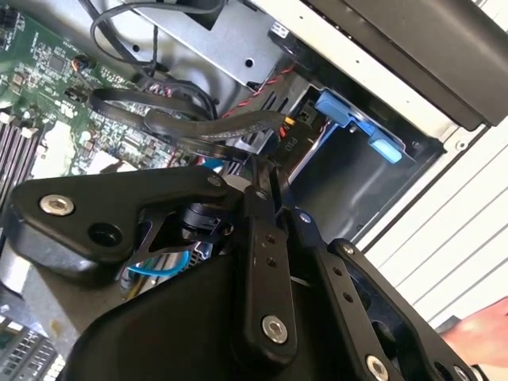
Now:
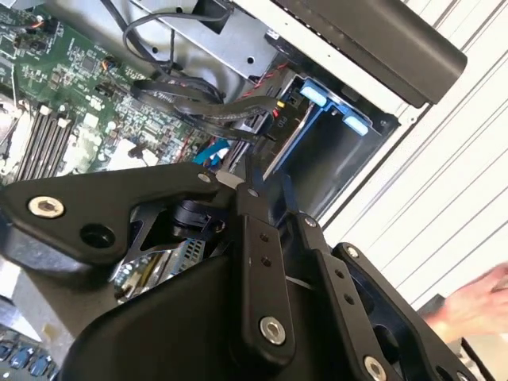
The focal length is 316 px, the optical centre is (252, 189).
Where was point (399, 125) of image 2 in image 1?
[444, 151]
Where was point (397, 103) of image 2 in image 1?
[443, 124]
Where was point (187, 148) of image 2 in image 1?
[174, 162]
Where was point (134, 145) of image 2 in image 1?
[113, 158]
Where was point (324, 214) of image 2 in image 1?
hidden
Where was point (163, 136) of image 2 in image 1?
[147, 148]
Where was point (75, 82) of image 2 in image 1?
[42, 85]
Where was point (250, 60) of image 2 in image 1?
[249, 63]
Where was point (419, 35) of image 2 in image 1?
[479, 34]
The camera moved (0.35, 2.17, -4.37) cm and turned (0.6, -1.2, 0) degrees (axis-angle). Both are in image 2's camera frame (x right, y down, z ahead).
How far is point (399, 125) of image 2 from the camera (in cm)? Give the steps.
Same point in image 1: (444, 151)
Lens distortion: small
Corrected for the turn = (444, 151) rotated by (-0.6, 1.2, 0) degrees = (453, 154)
Shift in x = 453 - 399 = 54 px
Pixels from centre = 453 - 252 = 201 px
Depth = (focal length * move right - pixels from centre * move ahead) / shift = (316 * 0.35 - 201 * (-4.37)) / 54 = (110.6 - (-878.37)) / 54 = 988.97 / 54 = 18.3 cm
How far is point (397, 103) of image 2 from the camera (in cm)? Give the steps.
Same point in image 1: (443, 124)
Lens distortion: small
Corrected for the turn = (443, 124) rotated by (-0.6, 1.2, 0) degrees = (452, 127)
Shift in x = 452 - 397 = 55 px
Pixels from centre = 452 - 252 = 200 px
Depth = (focal length * move right - pixels from centre * move ahead) / shift = (316 * 0.35 - 200 * (-4.37)) / 55 = (110.6 - (-874)) / 55 = 984.6 / 55 = 17.9 cm
